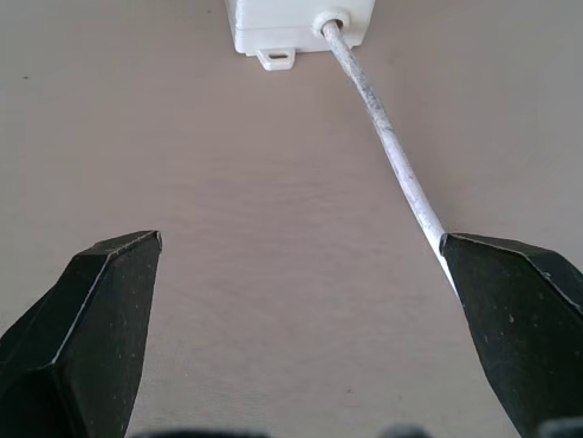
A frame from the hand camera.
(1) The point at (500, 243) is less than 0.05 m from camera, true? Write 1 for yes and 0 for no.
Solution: 0
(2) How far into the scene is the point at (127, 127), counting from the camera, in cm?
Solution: 19.1 cm
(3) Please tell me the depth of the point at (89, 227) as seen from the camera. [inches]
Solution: 6.6 in
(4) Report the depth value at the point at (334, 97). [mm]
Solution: 220 mm
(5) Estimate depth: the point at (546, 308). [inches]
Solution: 2.8 in
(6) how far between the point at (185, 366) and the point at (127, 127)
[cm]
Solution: 10.0 cm
